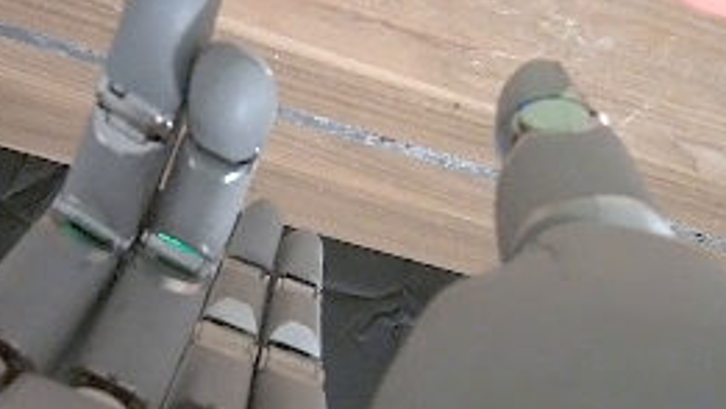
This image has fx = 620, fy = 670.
<question>Judge whether the surface at (301, 193) lies more than 0.9 metres away from the camera. Return JSON.</question>
<answer>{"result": false}</answer>
<question>Judge whether the surface at (649, 82) lies more than 0.8 metres away from the camera. Return JSON.</question>
<answer>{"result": false}</answer>
<question>Judge whether the surface at (671, 210) lies more than 0.8 metres away from the camera. Return JSON.</question>
<answer>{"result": false}</answer>
<question>Judge whether the surface at (299, 198) lies more than 1 metre away from the camera. Return JSON.</question>
<answer>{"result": false}</answer>
